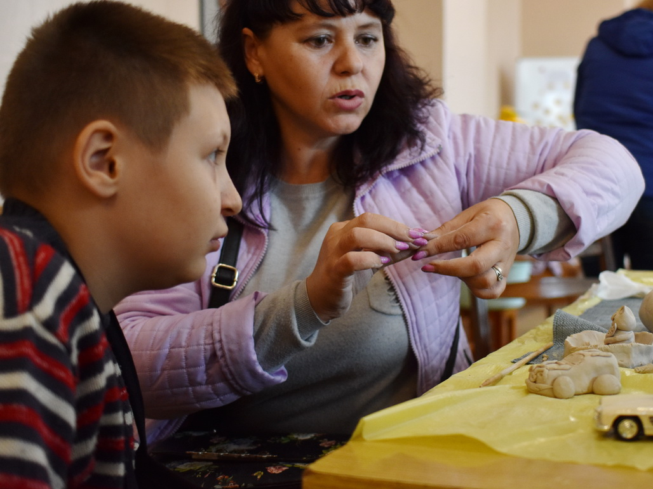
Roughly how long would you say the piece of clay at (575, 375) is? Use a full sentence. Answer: Physically, the piece of clay at (575, 375) is about 0.075 m in length.
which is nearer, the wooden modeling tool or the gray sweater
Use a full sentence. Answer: Depth-wise, of the wooden modeling tool and the gray sweater, the nearer is the wooden modeling tool.
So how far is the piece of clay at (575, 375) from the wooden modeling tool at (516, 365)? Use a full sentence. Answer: From the piece of clay at (575, 375) to the wooden modeling tool at (516, 365) it is 0.091 m.
